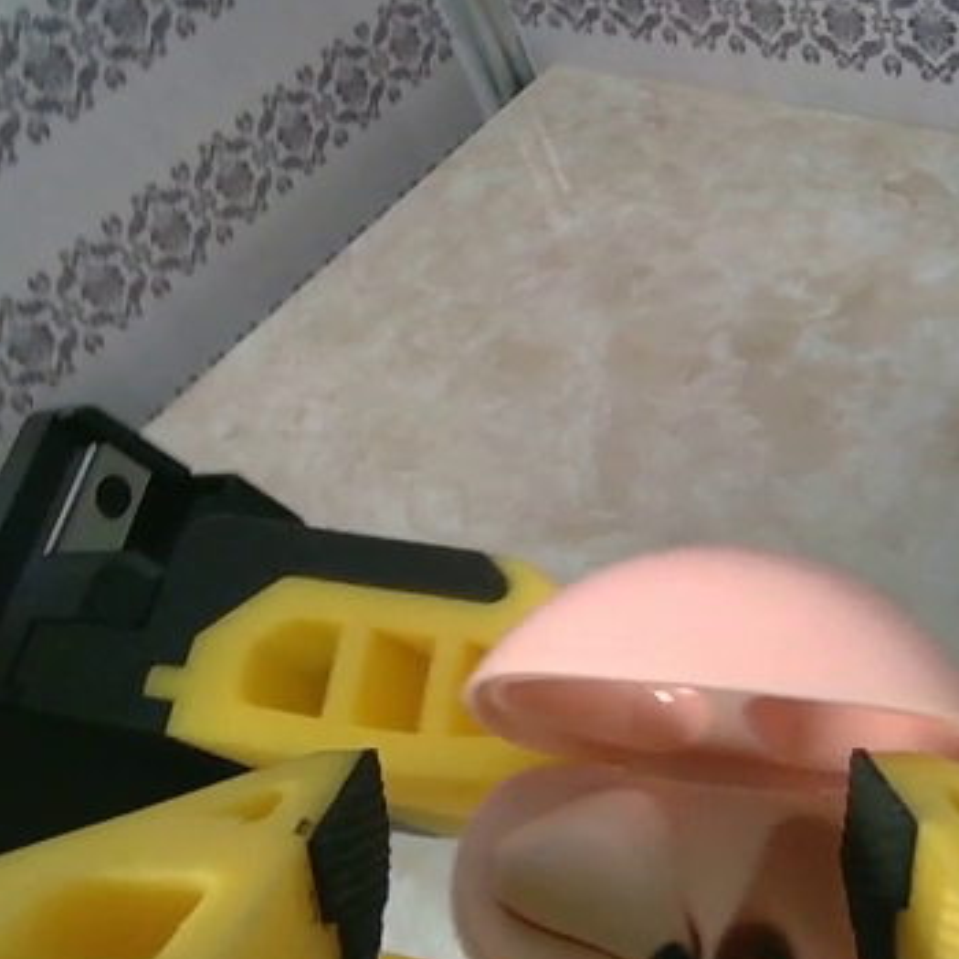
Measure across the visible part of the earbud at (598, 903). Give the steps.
Actual size ≈ 1.4 cm
Endpoints: (525, 923), (681, 881)
Apparent size = √((681 - 525)² + (923 - 881)²) = 162 px
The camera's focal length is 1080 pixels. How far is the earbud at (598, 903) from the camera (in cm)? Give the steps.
Distance = focal length × actual size / apparent size = 1080 × 1.4 / 162 = 9.3 cm
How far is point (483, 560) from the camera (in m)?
0.12
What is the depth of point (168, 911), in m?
0.07
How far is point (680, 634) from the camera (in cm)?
9.1
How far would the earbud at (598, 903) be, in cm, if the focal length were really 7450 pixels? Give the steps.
Distance = focal length × actual size / apparent size = 7450 × 1.4 / 162 = 64.4 cm
